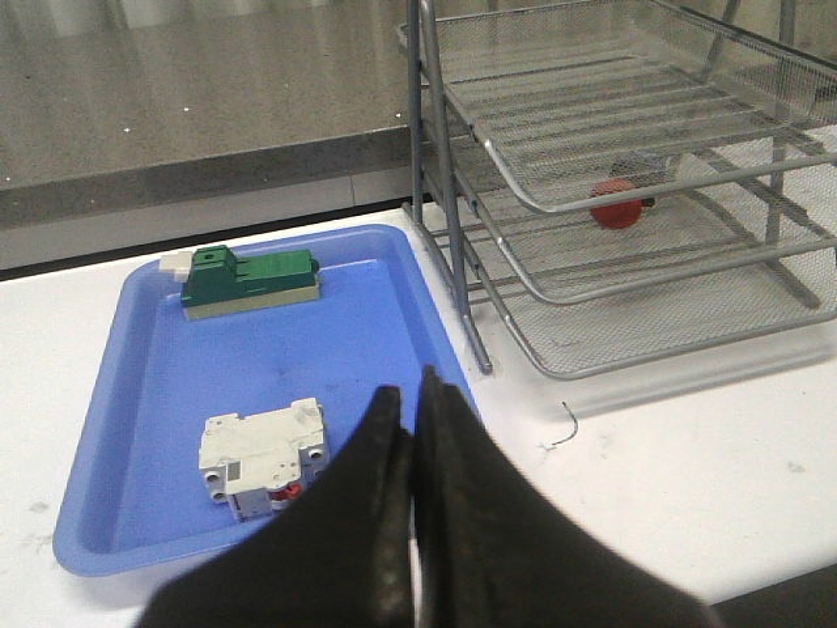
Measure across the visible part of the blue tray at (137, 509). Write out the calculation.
Real size ≈ 25.7 cm
Opposite edges: (84, 429), (449, 345)
Size in pixels = √((449 − 84)² + (429 − 345)²) = 375 px
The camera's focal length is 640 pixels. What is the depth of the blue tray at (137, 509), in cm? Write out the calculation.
Distance from the camera = focal length × real size ÷ size in pixels = 640 × 25.7 ÷ 375 = 43.9 cm
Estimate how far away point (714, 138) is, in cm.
44.3
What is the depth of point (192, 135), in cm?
68.9
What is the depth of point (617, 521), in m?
0.39
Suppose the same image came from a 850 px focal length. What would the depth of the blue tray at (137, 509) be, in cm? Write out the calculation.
Distance from the camera = focal length × real size ÷ size in pixels = 850 × 25.7 ÷ 375 = 58.3 cm
